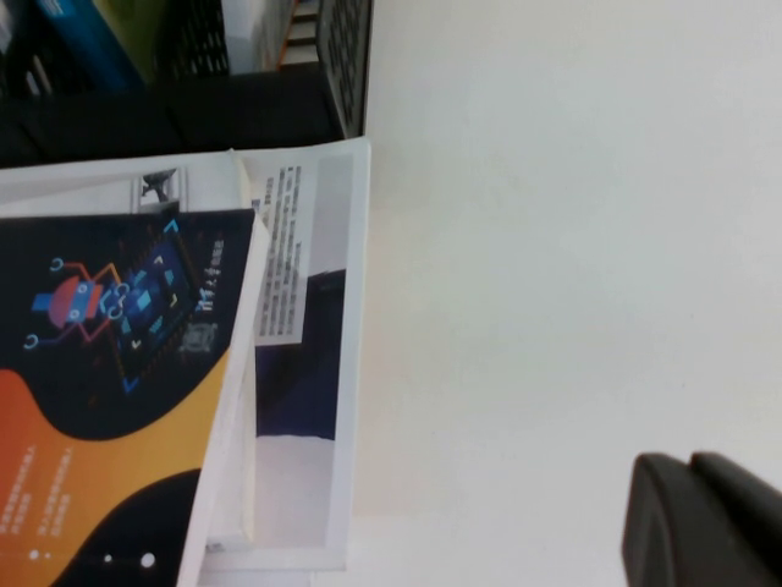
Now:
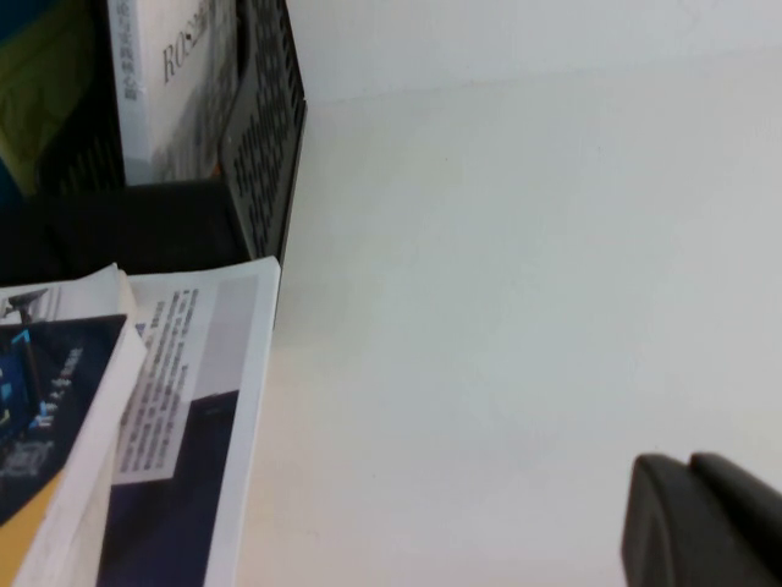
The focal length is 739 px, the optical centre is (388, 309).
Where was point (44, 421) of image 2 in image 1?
[206, 305]
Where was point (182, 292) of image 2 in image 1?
[287, 169]
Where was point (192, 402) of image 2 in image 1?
[308, 278]
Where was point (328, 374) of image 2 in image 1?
[411, 238]
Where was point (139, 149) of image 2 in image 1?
[241, 28]
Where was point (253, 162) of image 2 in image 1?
[340, 29]
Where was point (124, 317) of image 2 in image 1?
[252, 212]
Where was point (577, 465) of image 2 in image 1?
[621, 330]
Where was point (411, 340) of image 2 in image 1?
[484, 206]
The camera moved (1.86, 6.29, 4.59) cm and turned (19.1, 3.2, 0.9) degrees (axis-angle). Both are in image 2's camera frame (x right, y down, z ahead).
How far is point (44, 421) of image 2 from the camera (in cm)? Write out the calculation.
Match in image 1: (206, 305)
Lens distortion: small
Without the rotation = (206, 305) rotated by (-19.1, -3.2, -0.9) degrees = (151, 566)
Parallax in y = 566 - 421 = 145 px
Pixels from centre = 566 - 309 = 257 px
Depth = (focal length × move down - pixels from centre × move ahead) / parallax = (739 × 6.29 - 257 × 4.59) / 145 = (4648.31 - 1179.63) / 145 = 3468.68 / 145 = 23.9 cm
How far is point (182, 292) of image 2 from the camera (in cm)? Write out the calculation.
Match in image 1: (287, 169)
Lens distortion: small
Without the rotation = (287, 169) rotated by (-19.1, -3.2, -0.9) degrees = (245, 420)
Parallax in y = 420 - 292 = 128 px
Pixels from centre = 420 - 309 = 111 px
Depth = (focal length × move down - pixels from centre × move ahead) / parallax = (739 × 6.29 - 111 × 4.59) / 128 = (4648.31 - 509.49) / 128 = 4138.82 / 128 = 32.3 cm
